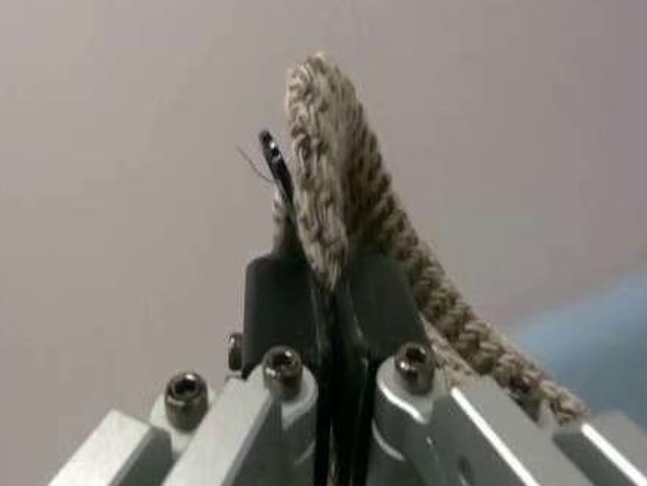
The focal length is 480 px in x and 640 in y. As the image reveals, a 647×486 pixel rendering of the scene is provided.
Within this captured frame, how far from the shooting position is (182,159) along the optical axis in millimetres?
669

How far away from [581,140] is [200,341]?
589 mm

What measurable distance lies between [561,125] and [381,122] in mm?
264

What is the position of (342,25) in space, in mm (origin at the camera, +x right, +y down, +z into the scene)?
(26, -238, 713)

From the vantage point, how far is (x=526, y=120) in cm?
73.4

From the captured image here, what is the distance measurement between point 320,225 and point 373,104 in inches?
24.16

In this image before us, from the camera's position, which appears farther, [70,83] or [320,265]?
[70,83]

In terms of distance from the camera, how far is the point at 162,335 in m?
0.65

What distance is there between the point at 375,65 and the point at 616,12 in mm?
365

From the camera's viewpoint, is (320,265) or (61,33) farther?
(61,33)

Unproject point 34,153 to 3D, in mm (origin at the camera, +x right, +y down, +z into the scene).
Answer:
(-415, -97, 643)

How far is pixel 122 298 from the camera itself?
2.114 feet

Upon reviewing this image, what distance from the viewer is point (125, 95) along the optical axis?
666mm

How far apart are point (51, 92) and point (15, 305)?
235 mm

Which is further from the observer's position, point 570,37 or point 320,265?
point 570,37

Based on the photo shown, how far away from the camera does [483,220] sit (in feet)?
2.35

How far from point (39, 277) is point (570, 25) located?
819 mm

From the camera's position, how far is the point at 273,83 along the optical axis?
69.2cm

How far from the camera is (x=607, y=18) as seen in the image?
0.76m

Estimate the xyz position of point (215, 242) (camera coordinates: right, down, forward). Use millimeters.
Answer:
(-154, -1, 666)

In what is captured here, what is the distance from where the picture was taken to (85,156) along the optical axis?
652mm
